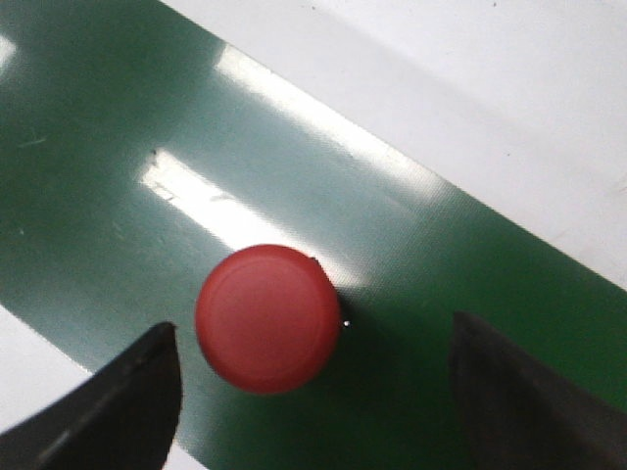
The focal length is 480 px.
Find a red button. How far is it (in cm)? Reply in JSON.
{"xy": [266, 307], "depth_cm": 11.7}
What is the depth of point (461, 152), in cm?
26.8
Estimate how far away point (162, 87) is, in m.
0.211
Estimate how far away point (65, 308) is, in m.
0.199
